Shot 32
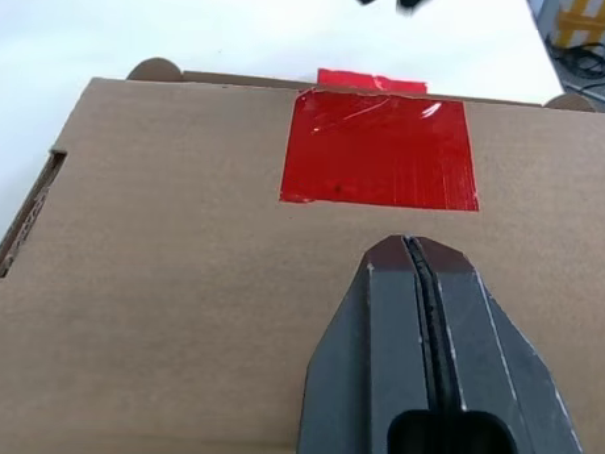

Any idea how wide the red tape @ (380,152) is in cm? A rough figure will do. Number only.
5

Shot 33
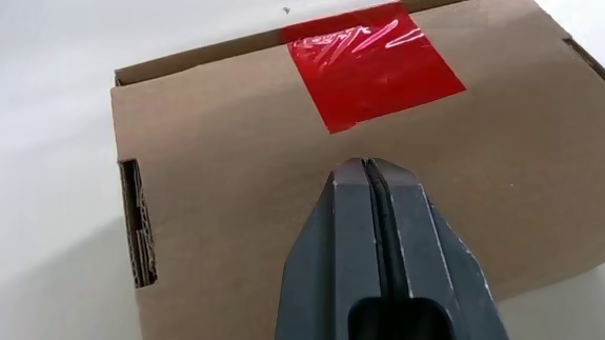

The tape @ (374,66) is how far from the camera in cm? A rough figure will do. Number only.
14

